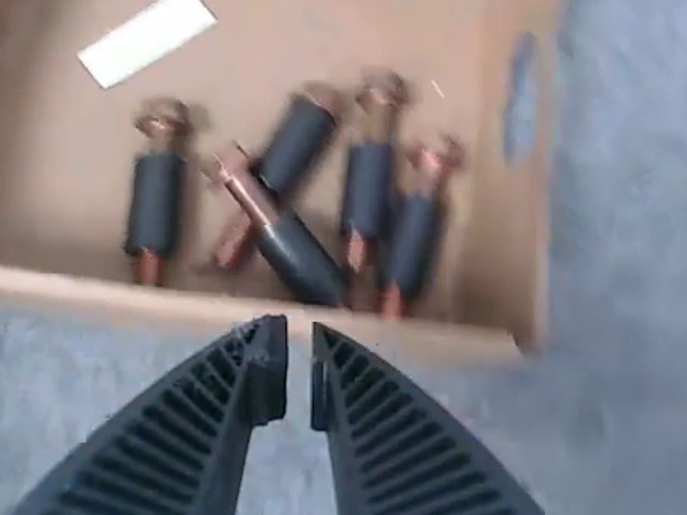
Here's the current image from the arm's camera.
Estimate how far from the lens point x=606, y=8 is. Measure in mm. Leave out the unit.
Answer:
291
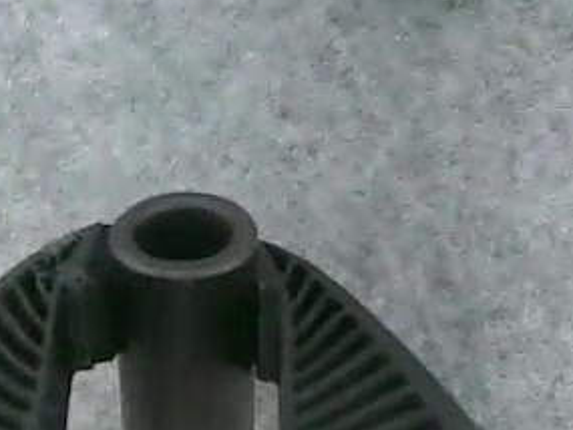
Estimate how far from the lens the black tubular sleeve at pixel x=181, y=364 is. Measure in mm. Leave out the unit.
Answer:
127
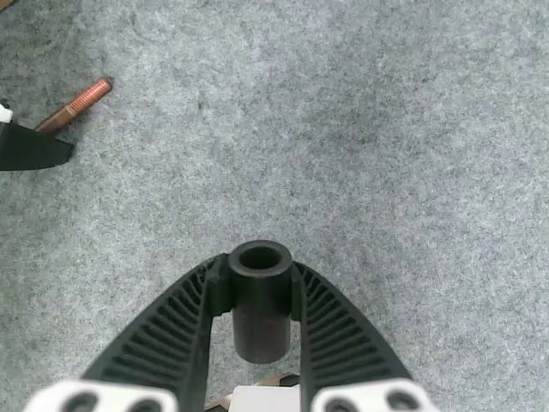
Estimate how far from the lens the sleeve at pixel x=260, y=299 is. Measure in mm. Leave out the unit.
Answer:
122
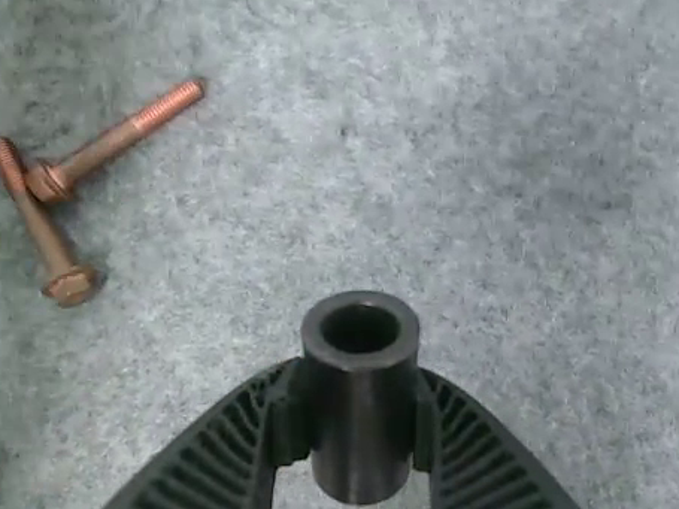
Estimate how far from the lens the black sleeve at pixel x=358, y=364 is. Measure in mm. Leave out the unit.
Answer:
107
